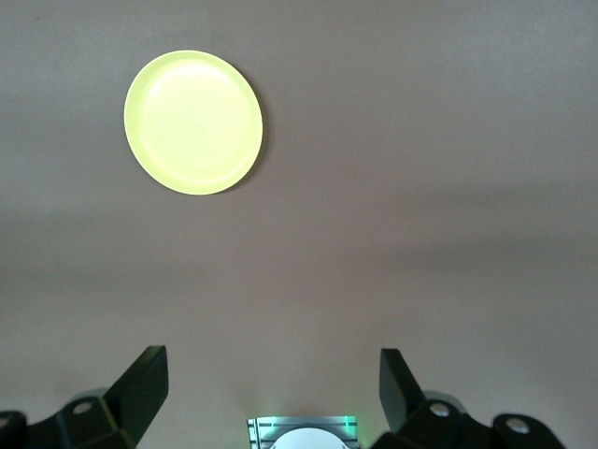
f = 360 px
Can I get the width of the yellow plate @ (192, 109)? Give it in millimetres. 185 millimetres, roughly.
